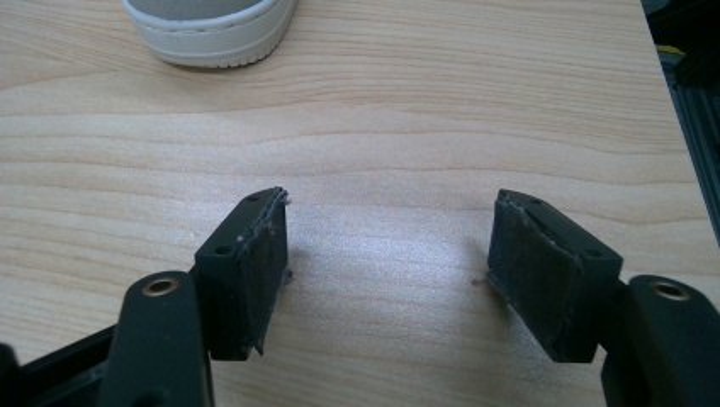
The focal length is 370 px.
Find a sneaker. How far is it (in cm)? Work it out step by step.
Pixel: (211, 26)
Edges: (141, 33), (284, 33)
Apparent span = 284 - 141 = 143 px
Physical span: about 5.1 cm
Distance = focal length * physical span / apparent span = 370 * 5.1 / 143 = 13.2 cm
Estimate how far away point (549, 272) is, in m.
0.07
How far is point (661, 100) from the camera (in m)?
0.14
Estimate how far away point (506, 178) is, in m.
0.12
